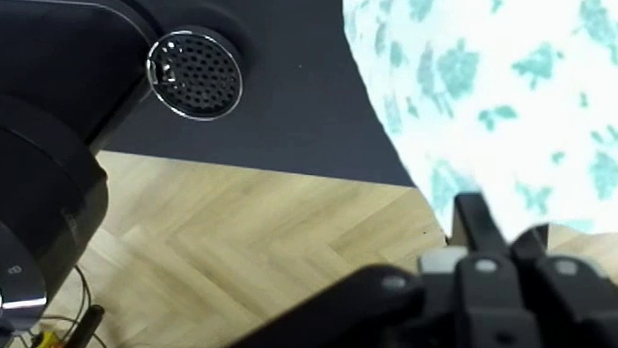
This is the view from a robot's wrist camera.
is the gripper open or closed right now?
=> Looks closed, or nearly so.
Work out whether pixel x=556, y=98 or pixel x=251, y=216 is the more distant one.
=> pixel x=251, y=216
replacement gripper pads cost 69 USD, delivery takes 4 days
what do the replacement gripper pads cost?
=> The replacement gripper pads cost 69 USD.
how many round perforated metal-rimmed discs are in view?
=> There is one.
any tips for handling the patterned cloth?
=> Pinch an edge and lift gently.
